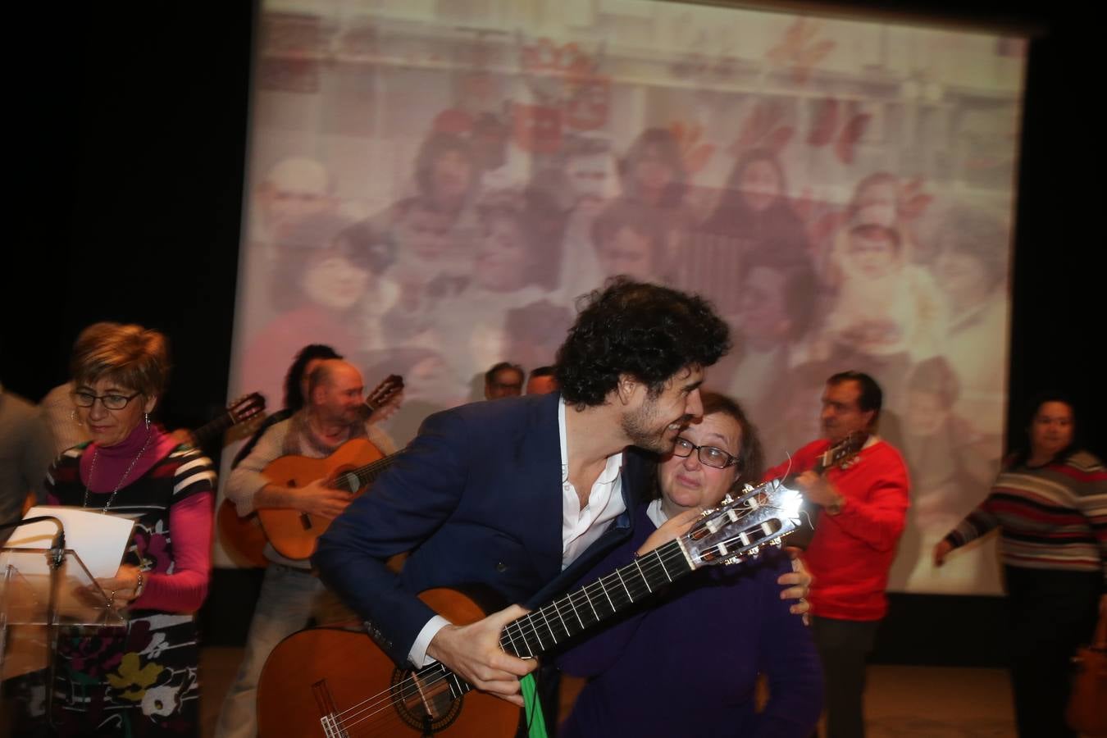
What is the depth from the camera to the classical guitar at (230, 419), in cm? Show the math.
Edge pixels: (189, 439), (266, 399)
Actual span parallel to the image plane: about 43.0 cm
Apparent span = sqrt((266 - 189)^2 + (439 - 399)^2) = 87 px
Focal length: about 960 px
Depth = focal length * actual span / apparent span = 960 * 43.0 / 87 = 474.5 cm
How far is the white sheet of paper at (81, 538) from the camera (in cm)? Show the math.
Edge pixels: (8, 538), (126, 550)
Actual span parallel to the image plane: about 27.0 cm
Apparent span = sqrt((126 - 8)^2 + (550 - 538)^2) = 119 px
Depth = focal length * actual span / apparent span = 960 * 27.0 / 119 = 217.8 cm
